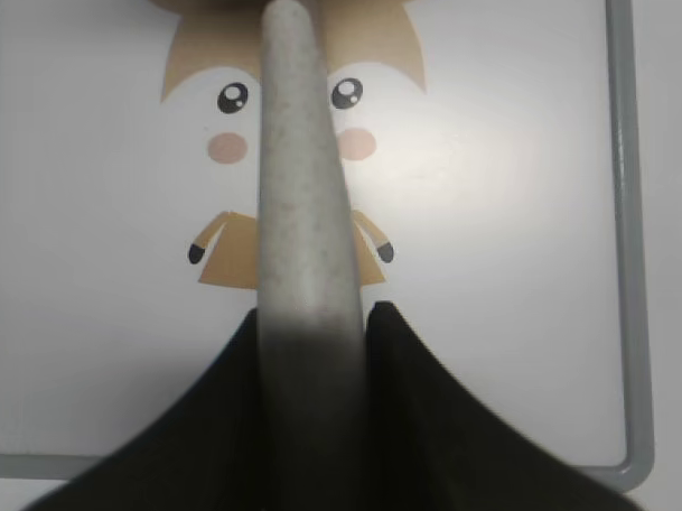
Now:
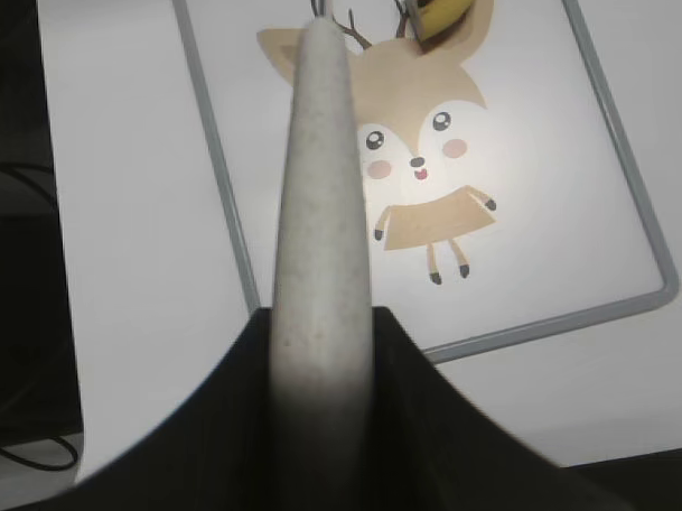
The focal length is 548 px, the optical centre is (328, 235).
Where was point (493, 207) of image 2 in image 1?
[387, 257]
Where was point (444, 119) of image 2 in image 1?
[351, 90]
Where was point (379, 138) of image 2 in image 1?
[240, 96]
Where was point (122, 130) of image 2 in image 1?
out of view
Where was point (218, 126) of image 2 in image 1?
[3, 14]
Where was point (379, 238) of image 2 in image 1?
[195, 260]
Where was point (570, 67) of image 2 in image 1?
[582, 53]
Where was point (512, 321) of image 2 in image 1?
hidden
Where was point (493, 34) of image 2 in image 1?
out of view
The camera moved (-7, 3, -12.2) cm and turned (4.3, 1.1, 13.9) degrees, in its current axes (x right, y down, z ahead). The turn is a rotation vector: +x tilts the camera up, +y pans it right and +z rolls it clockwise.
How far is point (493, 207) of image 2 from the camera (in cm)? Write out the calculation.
In image 1: (387, 257)
Lens distortion: small
Without the rotation = (387, 257) rotated by (-4.3, -1.1, -13.9) degrees = (385, 284)
Disparity in x = 385 - 493 = -108 px
Pixels from centre = 385 - 328 = 57 px
Depth = (focal length * move right - pixels from centre * move ahead) / disparity = (548 * (-7) - 57 * (-12.2)) / (-108) = (-3836 - (-695.4)) / (-108) = -3140.6 / (-108) = 29.1 cm
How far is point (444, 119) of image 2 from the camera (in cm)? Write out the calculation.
In image 1: (351, 90)
Lens distortion: small
Without the rotation = (351, 90) rotated by (-4.3, -1.1, -13.9) degrees = (310, 133)
Disparity in x = 310 - 444 = -134 px
Pixels from centre = 310 - 328 = -18 px
Depth = (focal length * move right - pixels from centre * move ahead) / disparity = (548 * (-7) - (-18) * (-12.2)) / (-134) = (-3836 - 219.6) / (-134) = -4055.6 / (-134) = 30.3 cm
